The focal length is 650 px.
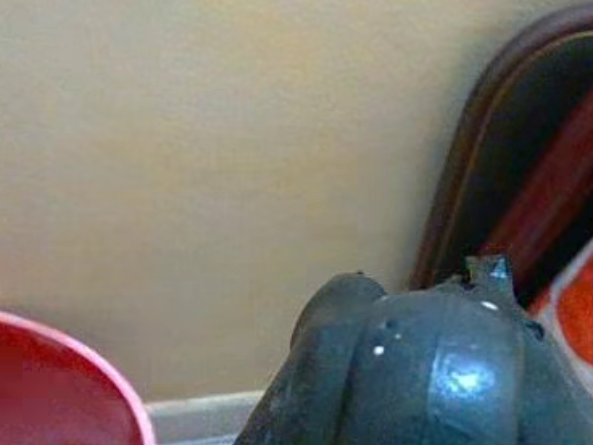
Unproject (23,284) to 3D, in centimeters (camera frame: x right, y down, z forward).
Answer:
(-24.2, 5.6, 60.6)

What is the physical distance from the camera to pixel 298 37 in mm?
486

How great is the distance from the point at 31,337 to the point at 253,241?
21.8 centimetres

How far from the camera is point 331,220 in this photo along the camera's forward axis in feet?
2.047

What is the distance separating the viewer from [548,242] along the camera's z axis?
0.517m

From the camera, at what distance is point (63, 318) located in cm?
64.8

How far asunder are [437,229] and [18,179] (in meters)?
0.354

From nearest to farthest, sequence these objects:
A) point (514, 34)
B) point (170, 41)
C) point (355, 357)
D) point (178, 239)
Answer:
1. point (355, 357)
2. point (170, 41)
3. point (514, 34)
4. point (178, 239)

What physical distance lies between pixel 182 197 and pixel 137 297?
0.134m

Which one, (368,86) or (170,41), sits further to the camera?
(368,86)

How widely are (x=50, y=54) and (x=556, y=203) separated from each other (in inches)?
14.88

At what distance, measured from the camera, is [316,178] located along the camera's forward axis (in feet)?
1.911

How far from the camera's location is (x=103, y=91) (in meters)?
0.485

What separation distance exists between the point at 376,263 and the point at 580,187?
0.836 ft

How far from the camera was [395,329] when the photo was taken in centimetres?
6.1

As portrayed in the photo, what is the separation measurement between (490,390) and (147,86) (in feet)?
1.521

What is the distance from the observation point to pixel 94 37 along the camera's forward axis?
457 millimetres

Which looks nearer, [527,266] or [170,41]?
[170,41]

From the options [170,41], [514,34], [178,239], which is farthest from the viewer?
[178,239]

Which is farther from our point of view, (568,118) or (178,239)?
(178,239)

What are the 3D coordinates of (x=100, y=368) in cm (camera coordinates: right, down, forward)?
(-17.4, 13.2, 60.0)

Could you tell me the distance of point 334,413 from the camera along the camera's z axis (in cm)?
6.1

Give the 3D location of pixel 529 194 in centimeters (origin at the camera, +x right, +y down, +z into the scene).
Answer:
(18.5, -2.3, 50.5)
